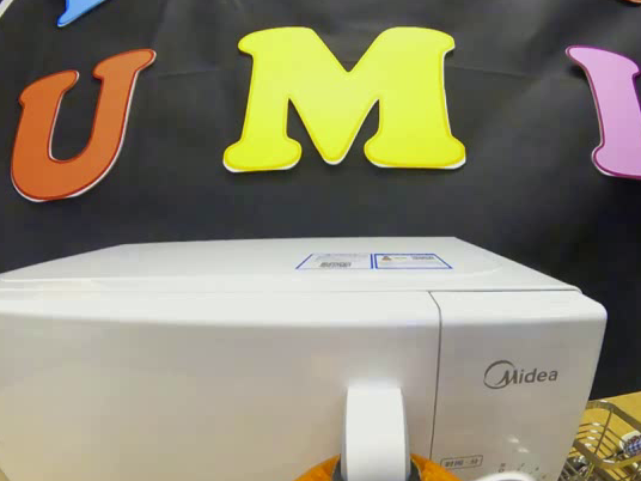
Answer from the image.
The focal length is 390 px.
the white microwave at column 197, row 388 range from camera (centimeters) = 12.3
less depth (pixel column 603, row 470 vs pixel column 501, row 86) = pixel column 603, row 470
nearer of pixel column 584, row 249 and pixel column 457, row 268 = pixel column 457, row 268
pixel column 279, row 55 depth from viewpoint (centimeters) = 52.4
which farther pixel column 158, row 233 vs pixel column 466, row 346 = pixel column 158, row 233
